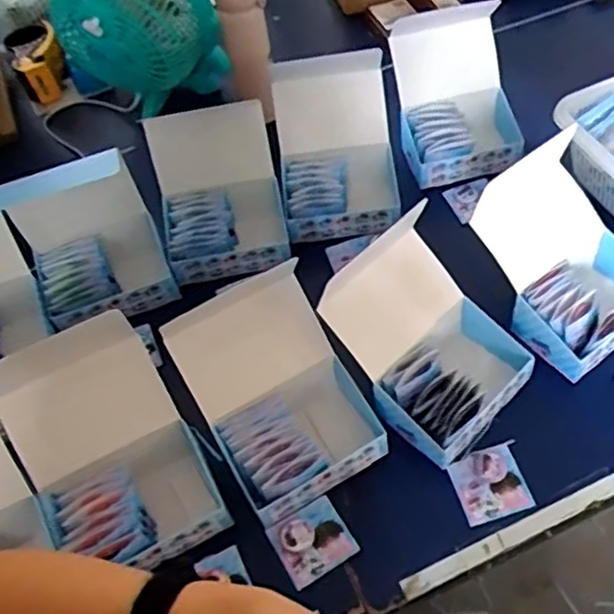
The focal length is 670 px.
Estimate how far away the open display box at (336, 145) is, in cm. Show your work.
Opposite edges: (322, 56), (344, 238)
Actual size ≈ 23.6 cm
Apparent size = √((344 − 322)² + (238 − 56)²) = 183 px
Depth = focal length × actual size / apparent size = 670 × 23.6 / 183 = 86.4 cm
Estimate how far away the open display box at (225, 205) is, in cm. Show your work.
Opposite edges: (202, 109), (233, 276)
Actual size ≈ 20.5 cm
Apparent size = √((233 − 202)² + (276 − 109)²) = 170 px
Depth = focal length × actual size / apparent size = 670 × 20.5 / 170 = 80.8 cm
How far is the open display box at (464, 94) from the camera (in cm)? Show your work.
Opposite edges: (438, 9), (467, 180)
Actual size ≈ 23.4 cm
Apparent size = √((467 − 438)² + (180 − 9)²) = 173 px
Depth = focal length × actual size / apparent size = 670 × 23.4 / 173 = 90.6 cm
